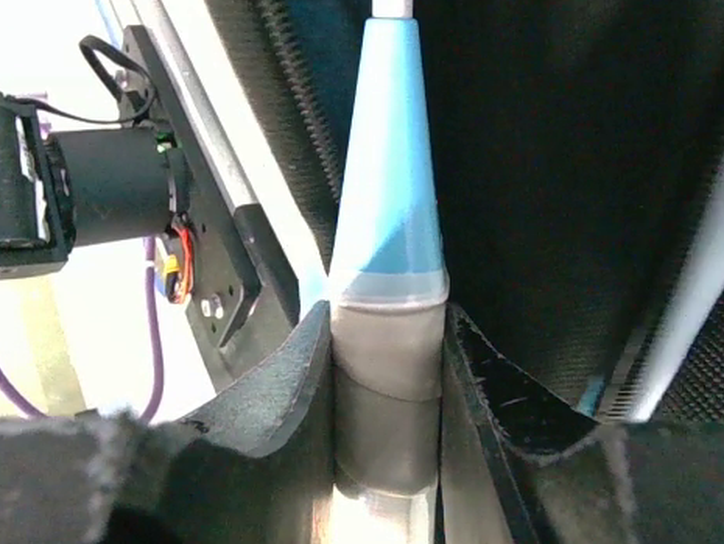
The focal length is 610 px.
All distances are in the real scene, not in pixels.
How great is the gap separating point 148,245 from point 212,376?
0.376 ft

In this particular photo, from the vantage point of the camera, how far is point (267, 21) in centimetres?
12.3

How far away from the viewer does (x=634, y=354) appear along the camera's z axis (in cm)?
14.5

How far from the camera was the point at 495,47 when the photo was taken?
14.2cm

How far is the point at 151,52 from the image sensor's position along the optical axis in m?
0.366

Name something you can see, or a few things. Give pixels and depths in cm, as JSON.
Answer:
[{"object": "light-blue racket", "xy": [390, 166], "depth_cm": 10.6}]

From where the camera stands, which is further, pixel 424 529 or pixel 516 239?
pixel 516 239

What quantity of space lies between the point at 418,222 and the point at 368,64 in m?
0.029

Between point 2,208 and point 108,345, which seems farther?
point 108,345

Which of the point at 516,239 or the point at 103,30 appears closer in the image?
the point at 516,239

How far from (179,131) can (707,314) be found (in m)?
0.288

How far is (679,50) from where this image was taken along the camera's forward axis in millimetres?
117

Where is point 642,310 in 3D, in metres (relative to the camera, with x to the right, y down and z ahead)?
(0.066, 0.009, 0.140)

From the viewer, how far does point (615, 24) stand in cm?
12.4

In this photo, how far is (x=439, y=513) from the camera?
13.3cm

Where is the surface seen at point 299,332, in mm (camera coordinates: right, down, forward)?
(-12, 12, 121)

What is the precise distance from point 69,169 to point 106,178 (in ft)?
0.058

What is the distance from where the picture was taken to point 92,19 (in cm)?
46.8
